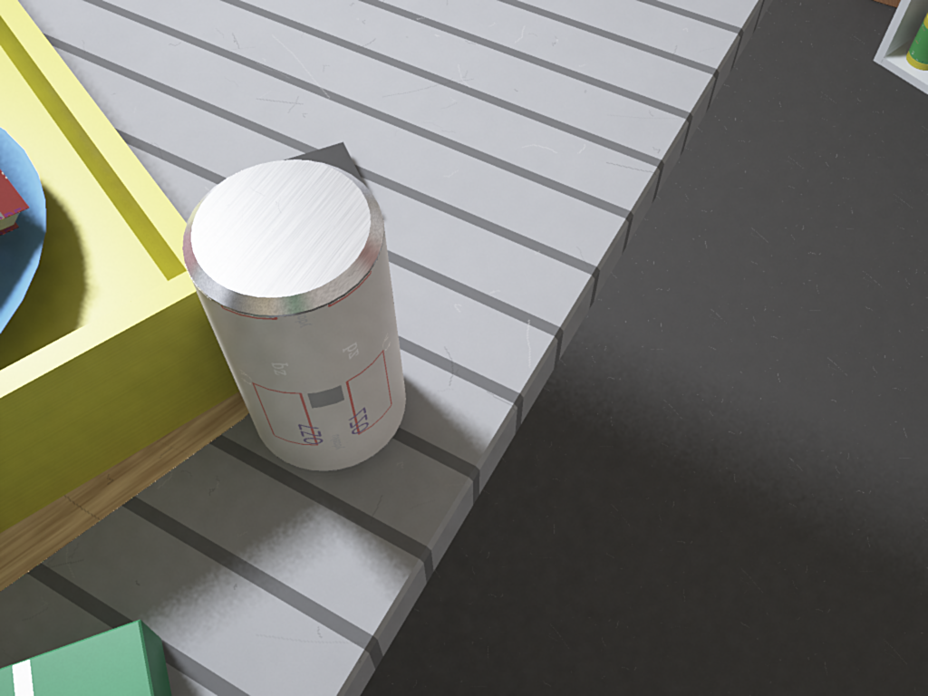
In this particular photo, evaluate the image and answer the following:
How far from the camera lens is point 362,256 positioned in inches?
11.32

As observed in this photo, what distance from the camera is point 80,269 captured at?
0.43 meters

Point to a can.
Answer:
[302,308]

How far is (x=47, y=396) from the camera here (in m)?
0.33

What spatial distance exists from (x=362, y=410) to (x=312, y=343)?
0.06m

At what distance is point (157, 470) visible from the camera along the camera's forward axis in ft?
1.25

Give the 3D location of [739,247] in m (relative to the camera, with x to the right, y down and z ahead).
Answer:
(0.476, -0.173, 1.559)

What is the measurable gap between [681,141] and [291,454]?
0.28 metres

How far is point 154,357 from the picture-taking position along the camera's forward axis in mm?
350

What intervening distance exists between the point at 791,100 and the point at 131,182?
5.383 ft

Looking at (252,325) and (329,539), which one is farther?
(329,539)

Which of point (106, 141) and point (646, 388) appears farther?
point (646, 388)

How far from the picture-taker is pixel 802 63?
181.1 cm

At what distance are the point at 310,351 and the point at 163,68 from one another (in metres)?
0.30

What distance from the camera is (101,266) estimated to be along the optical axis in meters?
0.44

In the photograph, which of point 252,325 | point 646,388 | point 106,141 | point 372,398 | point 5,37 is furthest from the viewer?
point 646,388

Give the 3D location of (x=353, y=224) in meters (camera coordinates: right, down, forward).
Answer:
(-0.036, -0.040, 0.294)

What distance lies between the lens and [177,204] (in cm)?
46.1
